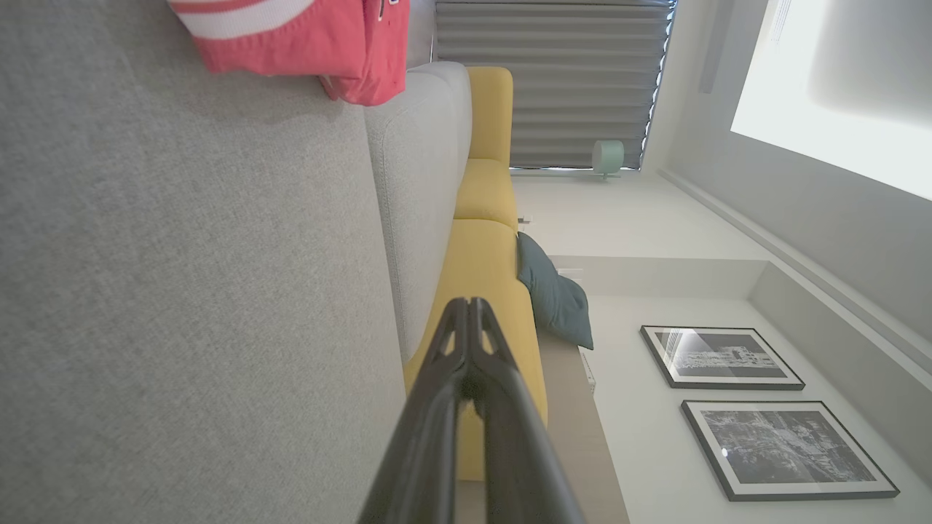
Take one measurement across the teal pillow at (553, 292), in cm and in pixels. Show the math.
Real size ≈ 45.8 cm
Edge pixels: (534, 242), (574, 344)
Size in pixels = √((574 − 534)² + (344 − 242)²) = 110 px
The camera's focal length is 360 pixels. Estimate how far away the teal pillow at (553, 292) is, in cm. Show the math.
Depth = focal length × real size ÷ size in pixels = 360 × 45.8 ÷ 110 = 149.9 cm
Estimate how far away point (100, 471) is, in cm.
11.6
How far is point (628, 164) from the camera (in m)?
3.706
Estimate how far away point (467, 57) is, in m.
3.267
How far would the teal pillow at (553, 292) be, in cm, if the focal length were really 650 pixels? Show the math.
Depth = focal length × real size ÷ size in pixels = 650 × 45.8 ÷ 110 = 270.6 cm
